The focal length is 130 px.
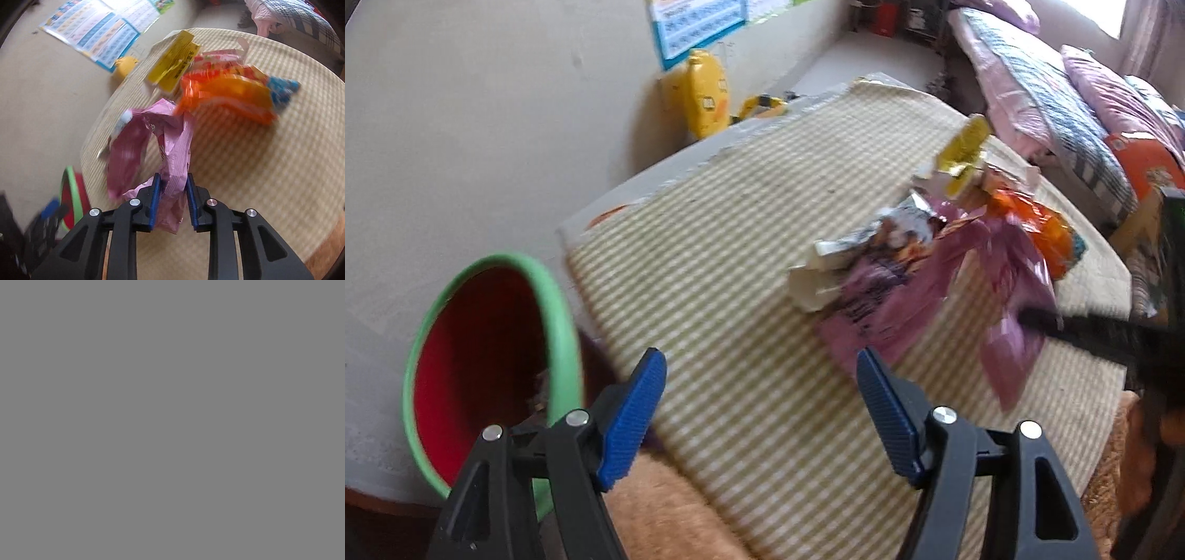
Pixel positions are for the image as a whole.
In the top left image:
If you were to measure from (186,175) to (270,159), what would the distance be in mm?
97

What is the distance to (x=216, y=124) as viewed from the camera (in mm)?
162

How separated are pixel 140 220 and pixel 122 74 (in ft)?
2.31

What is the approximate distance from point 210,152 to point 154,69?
0.15m

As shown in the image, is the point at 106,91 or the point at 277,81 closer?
the point at 277,81

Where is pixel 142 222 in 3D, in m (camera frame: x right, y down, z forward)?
(-0.017, 0.043, 0.064)

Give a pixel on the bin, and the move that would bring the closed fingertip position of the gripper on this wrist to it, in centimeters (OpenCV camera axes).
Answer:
(75, 194), offset (-27.0, 9.9, 14.8)

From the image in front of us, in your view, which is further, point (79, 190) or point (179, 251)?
point (79, 190)

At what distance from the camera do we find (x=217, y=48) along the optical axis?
197 mm

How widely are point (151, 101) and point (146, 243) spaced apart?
25.0 centimetres

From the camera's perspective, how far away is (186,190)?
10.0 centimetres

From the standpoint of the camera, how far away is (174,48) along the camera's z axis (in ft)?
0.57

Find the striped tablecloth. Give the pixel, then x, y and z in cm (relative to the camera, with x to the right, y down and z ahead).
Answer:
(259, 161), at (9.4, 1.8, 12.2)

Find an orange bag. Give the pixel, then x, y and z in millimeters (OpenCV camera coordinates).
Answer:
(233, 97), at (56, -45, 109)

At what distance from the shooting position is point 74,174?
0.32 m

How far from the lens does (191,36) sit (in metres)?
0.16

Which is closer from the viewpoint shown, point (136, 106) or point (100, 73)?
point (136, 106)

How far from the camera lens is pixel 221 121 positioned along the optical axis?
0.523 ft

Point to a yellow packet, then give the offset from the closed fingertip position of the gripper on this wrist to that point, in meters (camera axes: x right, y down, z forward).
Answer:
[173,62], offset (-0.001, -0.166, 0.051)

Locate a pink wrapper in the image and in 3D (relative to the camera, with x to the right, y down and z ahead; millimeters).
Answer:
[177, 150], at (4, 5, 107)

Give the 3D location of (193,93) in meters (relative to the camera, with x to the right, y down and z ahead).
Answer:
(0.018, -0.045, 0.110)

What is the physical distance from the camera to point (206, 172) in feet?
0.50
